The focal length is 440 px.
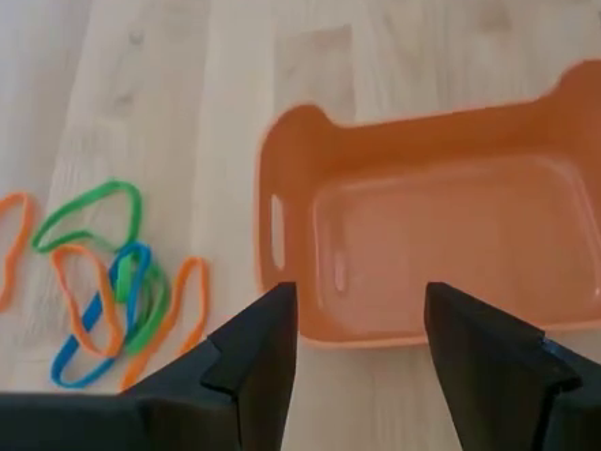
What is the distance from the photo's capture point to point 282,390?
0.086 meters

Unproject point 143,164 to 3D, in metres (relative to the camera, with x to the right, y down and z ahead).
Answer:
(-0.092, -0.036, 0.267)

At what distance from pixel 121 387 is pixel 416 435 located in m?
0.140

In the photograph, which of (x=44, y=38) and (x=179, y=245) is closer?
(x=179, y=245)

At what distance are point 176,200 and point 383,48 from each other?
151 millimetres

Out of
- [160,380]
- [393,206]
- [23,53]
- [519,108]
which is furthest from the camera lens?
[23,53]

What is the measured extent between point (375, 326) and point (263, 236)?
71mm

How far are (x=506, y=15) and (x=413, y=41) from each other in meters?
0.055

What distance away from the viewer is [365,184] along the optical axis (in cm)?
22.4

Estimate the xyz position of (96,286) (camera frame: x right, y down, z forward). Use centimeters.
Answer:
(-10.9, 3.3, 24.2)

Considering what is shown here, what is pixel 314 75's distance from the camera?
0.265 m

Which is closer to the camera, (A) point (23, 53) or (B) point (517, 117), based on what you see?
(B) point (517, 117)

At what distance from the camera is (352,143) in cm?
20.7

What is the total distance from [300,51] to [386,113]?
0.073 metres

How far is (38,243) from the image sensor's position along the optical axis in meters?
0.261

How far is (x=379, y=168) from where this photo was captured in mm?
222

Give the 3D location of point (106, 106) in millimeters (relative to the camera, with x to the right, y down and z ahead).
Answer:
(-124, -76, 292)

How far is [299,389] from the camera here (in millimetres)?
199

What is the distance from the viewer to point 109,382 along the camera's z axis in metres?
0.220

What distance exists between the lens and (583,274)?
186 mm

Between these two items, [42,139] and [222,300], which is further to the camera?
[42,139]

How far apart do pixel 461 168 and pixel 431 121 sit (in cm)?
3.5

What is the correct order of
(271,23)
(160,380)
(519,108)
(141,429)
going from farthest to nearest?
(271,23)
(519,108)
(160,380)
(141,429)
